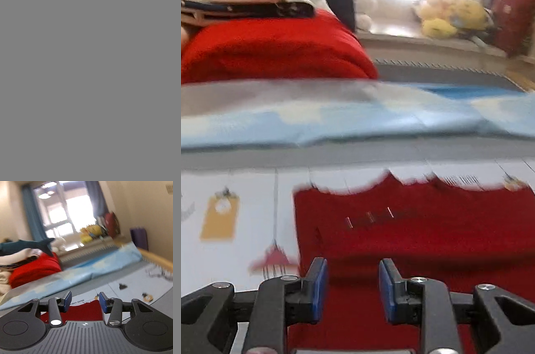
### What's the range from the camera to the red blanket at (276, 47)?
0.736 metres

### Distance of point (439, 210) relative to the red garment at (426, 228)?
0.073 metres

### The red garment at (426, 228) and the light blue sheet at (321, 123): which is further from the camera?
The light blue sheet

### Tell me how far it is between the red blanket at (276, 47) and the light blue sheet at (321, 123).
0.235 metres

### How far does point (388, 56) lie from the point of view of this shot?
1.329 metres

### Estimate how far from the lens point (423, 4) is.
1.418 metres

